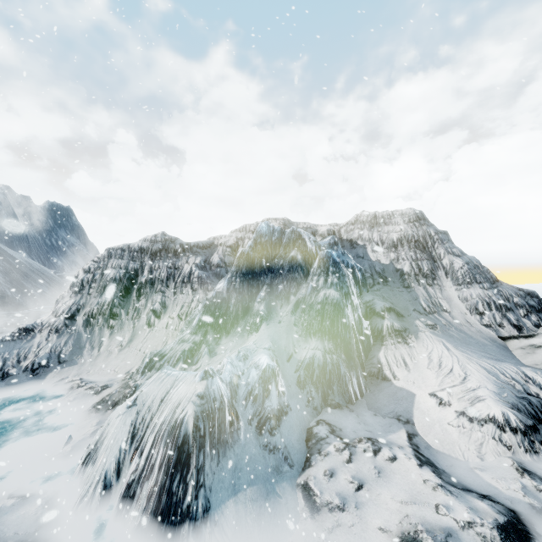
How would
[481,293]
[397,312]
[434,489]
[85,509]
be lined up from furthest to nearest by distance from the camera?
[481,293] → [397,312] → [85,509] → [434,489]

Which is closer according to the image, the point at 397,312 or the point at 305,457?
the point at 305,457

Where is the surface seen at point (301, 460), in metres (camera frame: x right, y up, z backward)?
(0.53, -3.35, -4.80)

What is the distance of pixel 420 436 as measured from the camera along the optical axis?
5.28 m

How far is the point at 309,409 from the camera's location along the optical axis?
5.99 meters

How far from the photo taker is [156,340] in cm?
1051

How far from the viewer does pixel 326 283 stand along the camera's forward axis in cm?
925

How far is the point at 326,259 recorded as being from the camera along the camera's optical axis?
9.96 metres

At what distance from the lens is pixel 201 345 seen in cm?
821

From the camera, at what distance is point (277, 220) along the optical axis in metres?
15.9

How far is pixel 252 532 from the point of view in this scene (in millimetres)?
3773

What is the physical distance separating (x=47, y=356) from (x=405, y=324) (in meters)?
12.4

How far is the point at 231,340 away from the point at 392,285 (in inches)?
255

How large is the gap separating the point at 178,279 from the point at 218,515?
9912 mm

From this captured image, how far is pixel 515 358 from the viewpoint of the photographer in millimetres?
7641

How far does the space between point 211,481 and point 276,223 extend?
39.4ft

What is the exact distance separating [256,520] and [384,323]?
6.04m

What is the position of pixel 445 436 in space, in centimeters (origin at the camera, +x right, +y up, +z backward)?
(335, -319, -522)

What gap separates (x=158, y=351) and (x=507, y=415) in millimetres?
8524

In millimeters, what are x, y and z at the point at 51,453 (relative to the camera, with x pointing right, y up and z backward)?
(-4527, -3759, -5582)

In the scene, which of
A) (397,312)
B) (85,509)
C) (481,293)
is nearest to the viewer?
(85,509)

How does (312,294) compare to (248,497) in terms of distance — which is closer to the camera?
(248,497)
